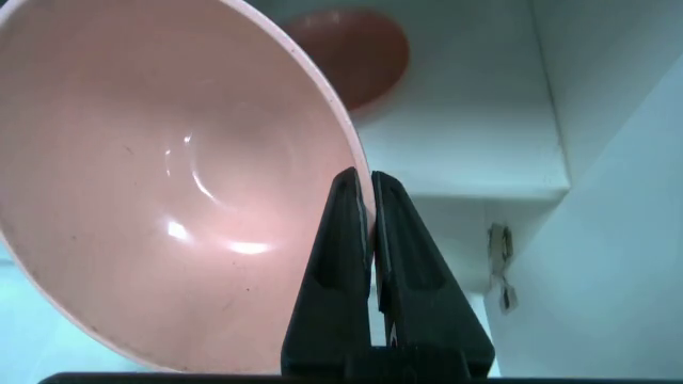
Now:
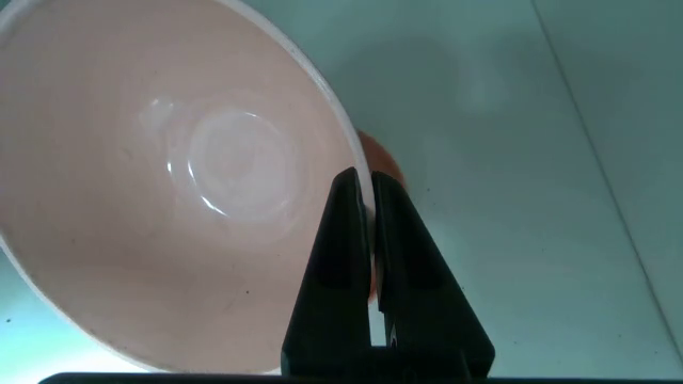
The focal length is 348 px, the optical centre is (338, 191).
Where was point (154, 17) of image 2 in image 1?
out of view
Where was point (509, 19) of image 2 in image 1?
out of view
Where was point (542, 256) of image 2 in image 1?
[487, 72]
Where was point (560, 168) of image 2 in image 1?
[507, 25]
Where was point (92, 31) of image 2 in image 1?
out of view
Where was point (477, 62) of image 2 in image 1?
out of view
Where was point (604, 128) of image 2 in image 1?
out of view
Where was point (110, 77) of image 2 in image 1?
out of view
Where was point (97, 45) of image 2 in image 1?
out of view
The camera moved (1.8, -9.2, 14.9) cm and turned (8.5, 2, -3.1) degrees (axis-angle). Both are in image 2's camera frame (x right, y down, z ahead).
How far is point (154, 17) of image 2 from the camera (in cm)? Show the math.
In image 1: out of view, so can't triangulate
Depth ≈ 12.4 cm
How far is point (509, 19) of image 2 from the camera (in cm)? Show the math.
In image 1: out of view, so can't triangulate
Depth ≈ 35.7 cm
